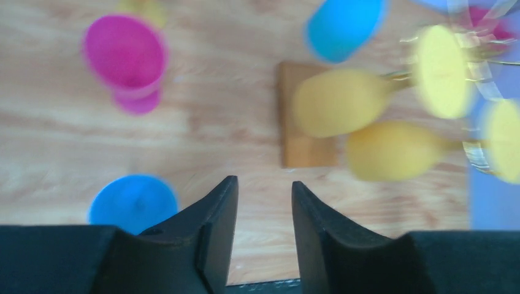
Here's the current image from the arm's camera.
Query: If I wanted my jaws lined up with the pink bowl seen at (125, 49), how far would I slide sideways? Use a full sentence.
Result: The lateral shift required before the jaws line up with the pink bowl seen at (125, 49) is 6.1 inches left.
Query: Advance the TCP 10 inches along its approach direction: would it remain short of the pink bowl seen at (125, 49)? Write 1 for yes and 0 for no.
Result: 0
